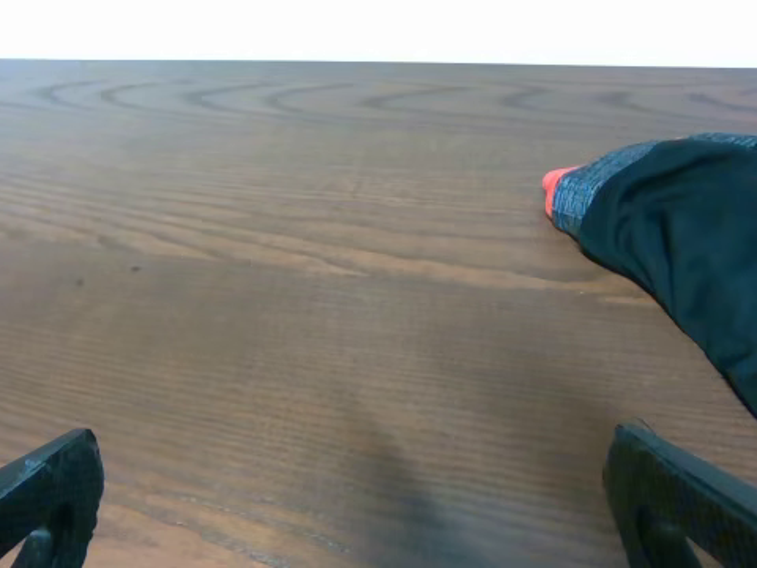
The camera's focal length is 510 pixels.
**Question:** What advance is still needed to bring the fingertips level with the small black garment located at (x=719, y=221)? Answer in a sentence.
**Answer:** Along the tool axis, the small black garment located at (x=719, y=221) sits beyond the tool tip by 201 millimeters.

**Question:** For alignment with the small black garment located at (x=719, y=221), would you move the gripper left or right? Answer in a sentence.
**Answer:** In the photo, the small black garment located at (x=719, y=221) is found to the right of the gripper.

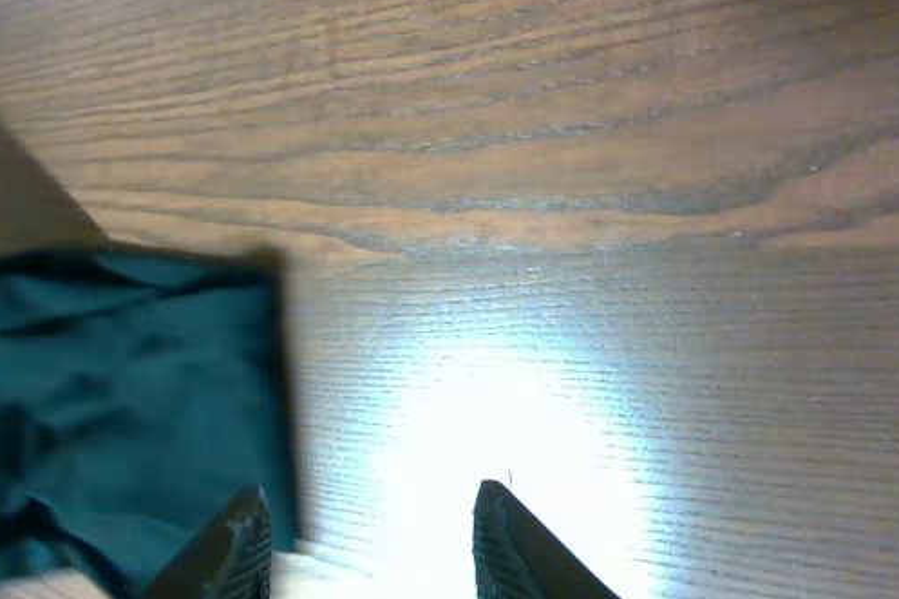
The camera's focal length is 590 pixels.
**Question:** What advance is still needed to bring the fingertips level with the small black garment located at (x=40, y=408)? Answer in a sentence.
**Answer:** Along the tool axis, the small black garment located at (x=40, y=408) sits beyond the tool tip by 257 millimeters.

**Question:** For alignment with the small black garment located at (x=40, y=408), would you move the gripper left or right? Answer in a sentence.
**Answer:** In the photo, the small black garment located at (x=40, y=408) is found to the left of the gripper.

